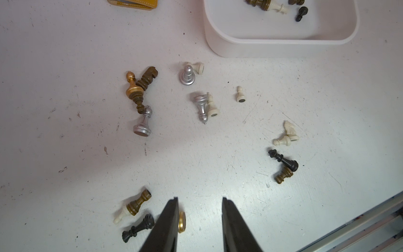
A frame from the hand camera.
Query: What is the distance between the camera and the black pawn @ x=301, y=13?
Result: 29.5 cm
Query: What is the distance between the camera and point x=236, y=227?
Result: 7.4 cm
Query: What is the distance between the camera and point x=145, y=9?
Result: 26.1 cm
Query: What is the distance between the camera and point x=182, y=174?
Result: 24.6 cm
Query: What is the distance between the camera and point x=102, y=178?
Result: 23.0 cm
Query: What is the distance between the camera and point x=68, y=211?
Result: 22.0 cm
